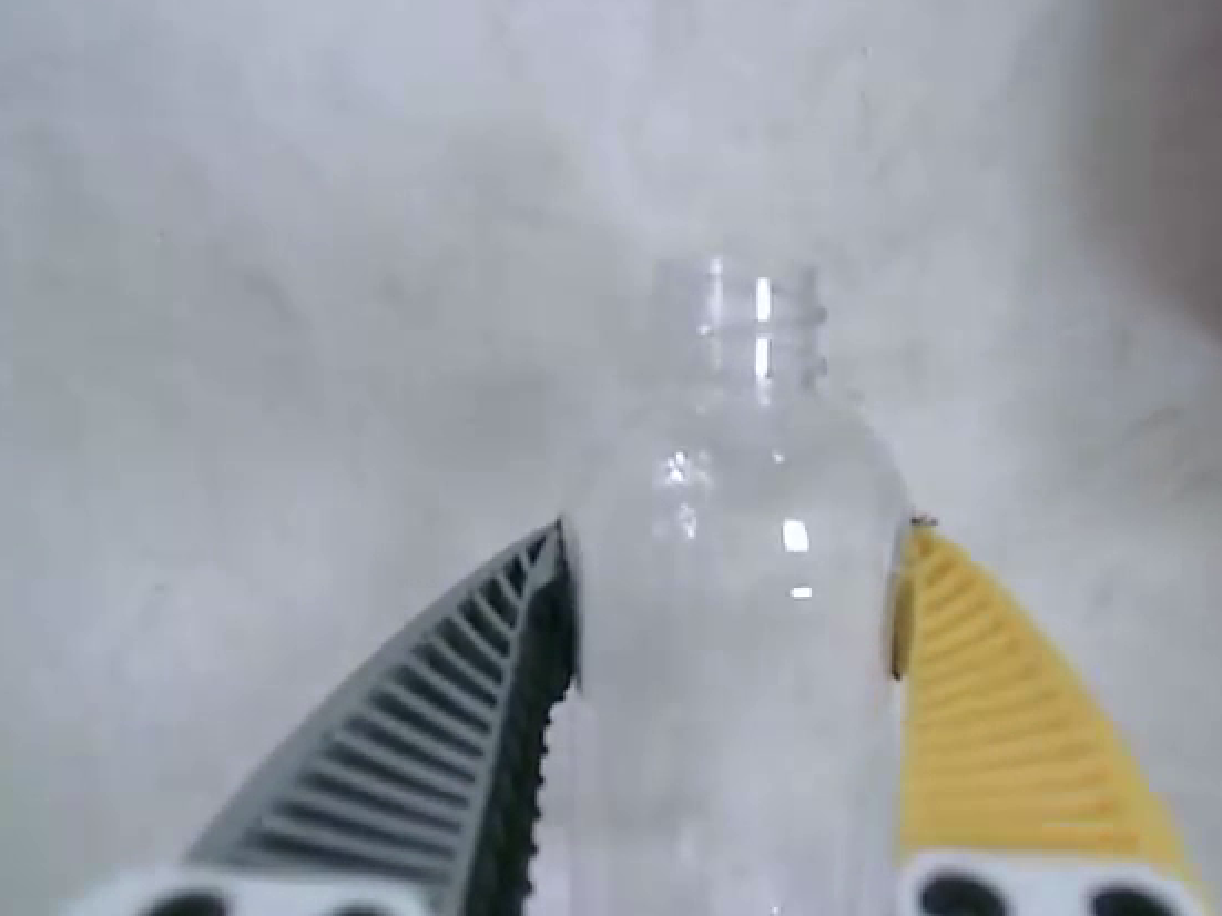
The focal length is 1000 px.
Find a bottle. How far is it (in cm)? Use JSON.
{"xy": [739, 522], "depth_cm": 11.5}
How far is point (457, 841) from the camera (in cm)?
8.0
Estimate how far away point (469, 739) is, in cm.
9.1
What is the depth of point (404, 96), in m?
0.16
